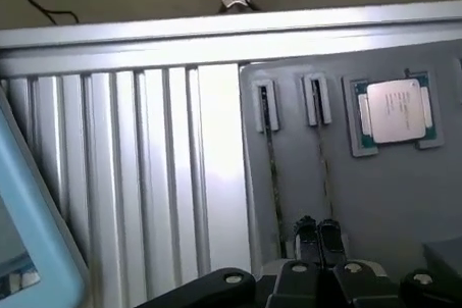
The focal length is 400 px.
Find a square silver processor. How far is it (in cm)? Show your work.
Location: (396, 105)
Edges: (393, 80), (399, 141)
Span in pixels = sqrt((399 - 393)^2 + (141 - 80)^2) = 61 px
Physical span: about 4.2 cm
Distance = focal length * physical span / span in pixels = 400 * 4.2 / 61 = 27.5 cm
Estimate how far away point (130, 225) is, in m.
0.294
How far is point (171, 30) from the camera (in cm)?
29.8
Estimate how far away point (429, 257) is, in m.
0.278
